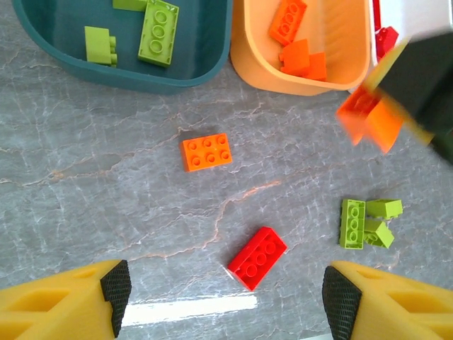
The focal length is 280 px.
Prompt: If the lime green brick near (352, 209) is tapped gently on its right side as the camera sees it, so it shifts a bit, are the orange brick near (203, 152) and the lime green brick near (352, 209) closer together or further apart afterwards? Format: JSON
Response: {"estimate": "closer together"}

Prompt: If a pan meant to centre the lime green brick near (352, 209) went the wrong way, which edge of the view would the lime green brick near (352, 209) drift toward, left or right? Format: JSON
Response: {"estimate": "right"}

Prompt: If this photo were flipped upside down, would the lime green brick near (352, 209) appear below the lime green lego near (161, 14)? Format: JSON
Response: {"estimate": "no"}

